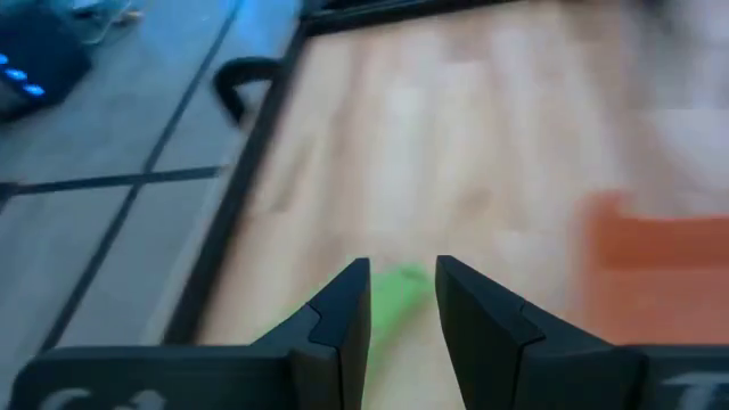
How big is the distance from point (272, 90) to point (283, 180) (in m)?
0.12

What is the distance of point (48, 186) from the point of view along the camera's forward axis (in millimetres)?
1664

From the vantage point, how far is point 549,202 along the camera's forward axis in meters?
0.28

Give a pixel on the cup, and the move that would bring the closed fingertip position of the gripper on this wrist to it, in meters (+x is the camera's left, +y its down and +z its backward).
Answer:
[398, 298], offset (-0.012, 0.047, -0.156)

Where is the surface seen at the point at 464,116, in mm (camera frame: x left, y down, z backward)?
(-94, -87, -357)

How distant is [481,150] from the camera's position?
0.33m

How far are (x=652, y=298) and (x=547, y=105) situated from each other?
18.9cm

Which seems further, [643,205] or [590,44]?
[590,44]

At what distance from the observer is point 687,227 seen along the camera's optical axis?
20.9 cm

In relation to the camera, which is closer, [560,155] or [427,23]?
[560,155]

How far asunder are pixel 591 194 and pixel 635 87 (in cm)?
12.2

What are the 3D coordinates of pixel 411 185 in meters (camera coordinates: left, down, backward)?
(-0.039, -0.019, -0.328)

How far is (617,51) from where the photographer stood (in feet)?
1.15

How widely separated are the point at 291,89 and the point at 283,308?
0.28 metres

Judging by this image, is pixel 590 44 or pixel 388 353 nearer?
pixel 388 353

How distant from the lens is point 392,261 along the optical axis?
0.941 ft

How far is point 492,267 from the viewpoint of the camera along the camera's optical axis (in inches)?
10.44

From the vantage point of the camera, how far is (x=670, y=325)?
0.685ft
